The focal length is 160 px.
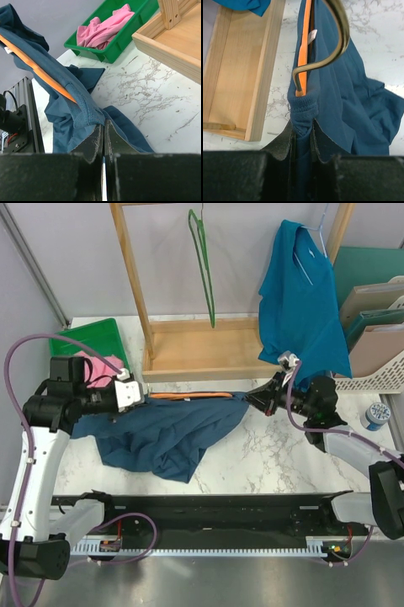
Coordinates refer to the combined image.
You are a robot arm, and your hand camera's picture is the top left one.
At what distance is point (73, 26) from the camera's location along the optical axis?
0.746 metres

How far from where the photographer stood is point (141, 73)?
0.427 metres

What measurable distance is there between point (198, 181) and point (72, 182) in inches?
0.95

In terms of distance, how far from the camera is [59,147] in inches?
16.12

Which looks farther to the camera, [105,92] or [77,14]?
[77,14]

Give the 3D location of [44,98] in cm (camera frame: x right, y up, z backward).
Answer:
(-19.9, 0.5, -59.7)

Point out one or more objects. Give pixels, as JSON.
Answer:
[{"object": "hanger", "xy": [36, 71]}, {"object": "t-shirt", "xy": [78, 109]}, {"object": "pink garment", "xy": [104, 27]}]

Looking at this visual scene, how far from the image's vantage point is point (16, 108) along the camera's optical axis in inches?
25.61

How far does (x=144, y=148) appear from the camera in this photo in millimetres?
300

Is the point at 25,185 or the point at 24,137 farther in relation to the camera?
the point at 24,137

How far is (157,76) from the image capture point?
1.295 feet

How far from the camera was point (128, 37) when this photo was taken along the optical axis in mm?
513

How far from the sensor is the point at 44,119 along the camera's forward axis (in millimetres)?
529

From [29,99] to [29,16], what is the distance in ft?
1.089

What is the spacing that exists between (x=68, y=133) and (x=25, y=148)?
6.67 inches

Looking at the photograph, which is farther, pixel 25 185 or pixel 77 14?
pixel 77 14

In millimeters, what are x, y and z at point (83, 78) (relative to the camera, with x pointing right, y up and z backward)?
(-53, 71, -532)

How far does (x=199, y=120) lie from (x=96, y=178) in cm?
29.6
